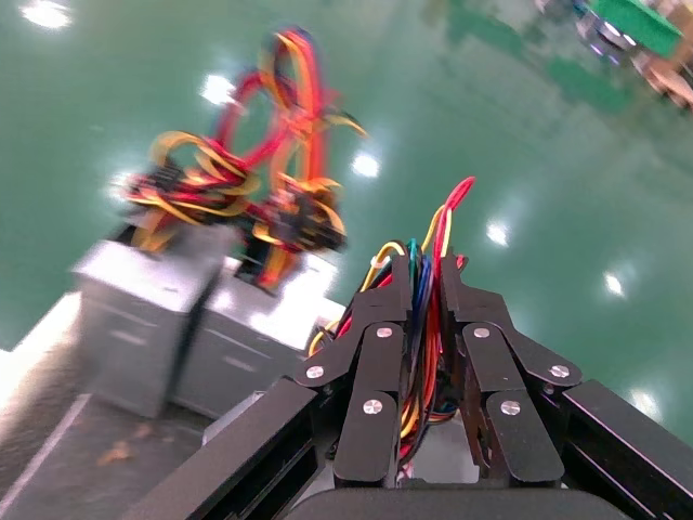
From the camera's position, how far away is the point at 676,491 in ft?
0.222

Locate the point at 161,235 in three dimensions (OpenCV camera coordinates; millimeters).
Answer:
(-122, -16, 330)

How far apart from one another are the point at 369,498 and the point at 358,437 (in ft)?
0.056

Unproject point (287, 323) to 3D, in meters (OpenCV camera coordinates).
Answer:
(-0.042, 0.046, 0.348)

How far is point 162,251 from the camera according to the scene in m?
0.331

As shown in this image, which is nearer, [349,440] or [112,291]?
[349,440]

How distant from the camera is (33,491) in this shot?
35.3 centimetres

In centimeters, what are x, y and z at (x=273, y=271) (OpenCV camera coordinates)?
(-5.4, 0.9, 36.6)

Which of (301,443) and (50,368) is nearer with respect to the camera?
(301,443)

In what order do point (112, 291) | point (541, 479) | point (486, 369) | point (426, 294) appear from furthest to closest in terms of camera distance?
1. point (112, 291)
2. point (426, 294)
3. point (486, 369)
4. point (541, 479)

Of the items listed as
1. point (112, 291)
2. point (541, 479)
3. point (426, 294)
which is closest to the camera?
point (541, 479)

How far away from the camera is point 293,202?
33.8 cm

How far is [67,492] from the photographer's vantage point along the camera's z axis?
14.06 inches

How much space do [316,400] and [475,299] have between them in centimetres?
5.5

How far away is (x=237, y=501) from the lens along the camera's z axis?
0.079m

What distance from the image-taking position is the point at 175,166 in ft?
1.110

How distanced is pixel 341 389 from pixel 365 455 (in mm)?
25

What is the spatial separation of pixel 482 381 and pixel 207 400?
0.355 m

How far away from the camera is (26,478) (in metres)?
0.356

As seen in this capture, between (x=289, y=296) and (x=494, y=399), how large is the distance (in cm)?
28.5

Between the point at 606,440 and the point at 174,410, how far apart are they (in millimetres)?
395

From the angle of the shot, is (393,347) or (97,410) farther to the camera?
(97,410)

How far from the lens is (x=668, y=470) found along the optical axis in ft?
0.230
